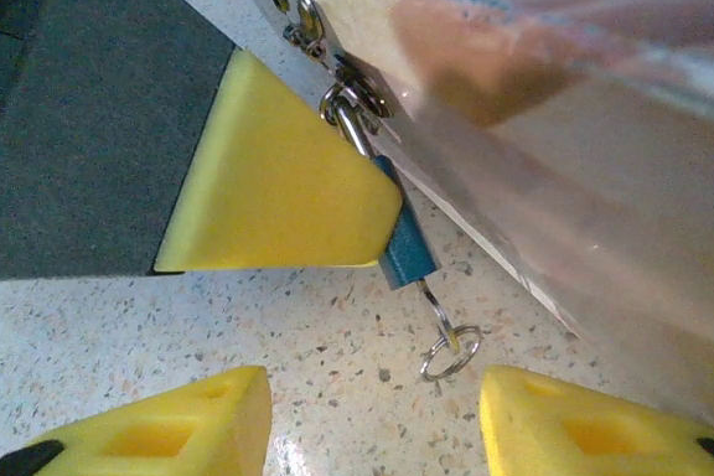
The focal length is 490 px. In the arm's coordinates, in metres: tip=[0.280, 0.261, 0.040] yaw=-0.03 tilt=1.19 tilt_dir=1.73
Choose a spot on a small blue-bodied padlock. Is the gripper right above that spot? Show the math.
Small blue-bodied padlock: pixel (405, 252)
Spot straight below the gripper: (431, 432)
Offset right in the image: about 0.012 m, ignoring height (the point only appears left of the landing spot because of the viewpoint)
Offset up in the image: about 0.020 m
Image right, in the arm's axes = (cos(yaw), sin(yaw)) = (cos(-0.03), sin(-0.03)) = (1.000, -0.030)
Image up, in the arm's axes = (-sin(yaw), cos(yaw)) = (0.030, 1.000)
Move = offset right * image right + offset up * image up = 0.012 * (1.000, -0.030) + 0.020 * (0.030, 1.000) = (0.013, 0.020) m
New position = tip + move = (0.280, 0.261) + (0.013, 0.020) = (0.293, 0.281) m
Length of the move = sqrt(0.013^2 + 0.020^2) = 0.024 m
Lined up (within 0.02 m)? 0.024 >= 0.02, so no
